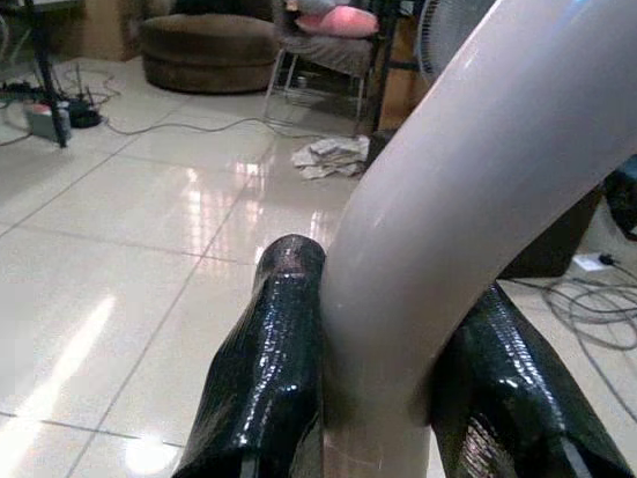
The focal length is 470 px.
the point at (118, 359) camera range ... 90.2 centimetres
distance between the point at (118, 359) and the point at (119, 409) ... 11.1 centimetres
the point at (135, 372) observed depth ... 88.1 centimetres
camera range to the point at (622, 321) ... 111.2 centimetres
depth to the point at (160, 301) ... 103.6 centimetres
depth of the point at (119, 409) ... 81.8 centimetres
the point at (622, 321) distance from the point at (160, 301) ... 107.7 centimetres
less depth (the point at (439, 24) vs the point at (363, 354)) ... the point at (363, 354)
